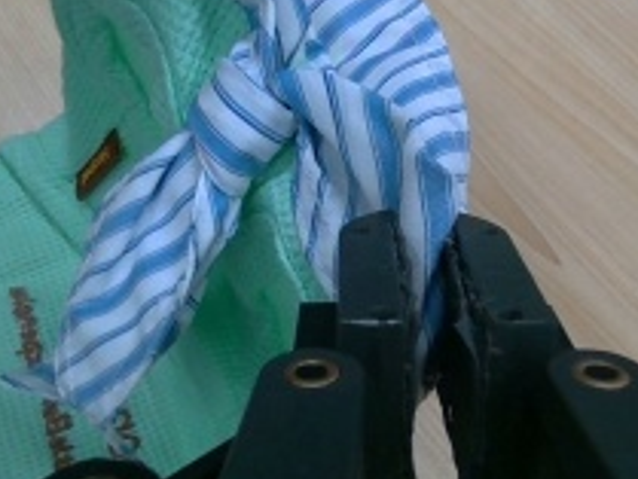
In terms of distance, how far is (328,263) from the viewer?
9.8 centimetres

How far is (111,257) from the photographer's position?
0.373 feet

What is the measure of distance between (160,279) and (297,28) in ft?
0.16

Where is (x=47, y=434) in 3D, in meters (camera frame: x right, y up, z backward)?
(-0.084, -0.061, -0.213)

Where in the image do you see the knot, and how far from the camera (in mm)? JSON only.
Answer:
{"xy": [257, 96], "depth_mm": 103}

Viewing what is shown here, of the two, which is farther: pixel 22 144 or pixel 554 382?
pixel 22 144

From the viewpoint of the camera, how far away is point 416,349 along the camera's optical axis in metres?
0.09

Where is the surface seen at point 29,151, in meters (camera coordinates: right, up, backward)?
(-0.108, 0.033, -0.255)

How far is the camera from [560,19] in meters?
0.34

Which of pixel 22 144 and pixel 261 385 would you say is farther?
pixel 22 144

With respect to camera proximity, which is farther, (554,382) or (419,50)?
(419,50)

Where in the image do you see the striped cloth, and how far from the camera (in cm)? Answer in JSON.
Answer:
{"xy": [389, 151], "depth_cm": 9.4}

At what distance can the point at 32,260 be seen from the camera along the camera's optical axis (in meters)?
0.24

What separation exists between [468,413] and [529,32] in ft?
0.99

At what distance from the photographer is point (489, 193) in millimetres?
287

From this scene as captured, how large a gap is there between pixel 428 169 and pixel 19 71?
0.24 metres

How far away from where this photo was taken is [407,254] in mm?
93

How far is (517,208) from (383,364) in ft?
0.74

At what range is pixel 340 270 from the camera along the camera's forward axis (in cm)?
8.4
